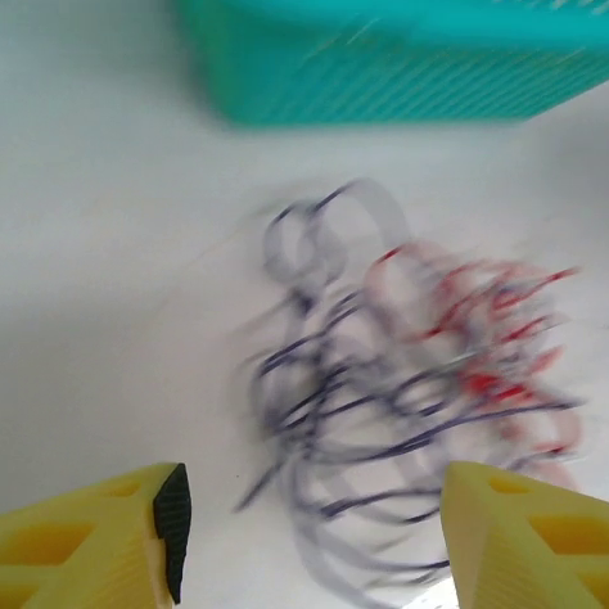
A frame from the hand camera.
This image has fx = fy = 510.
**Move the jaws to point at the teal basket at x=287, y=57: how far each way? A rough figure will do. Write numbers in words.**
zero inches left; three inches up

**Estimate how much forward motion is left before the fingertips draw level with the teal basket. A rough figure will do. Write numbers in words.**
five inches

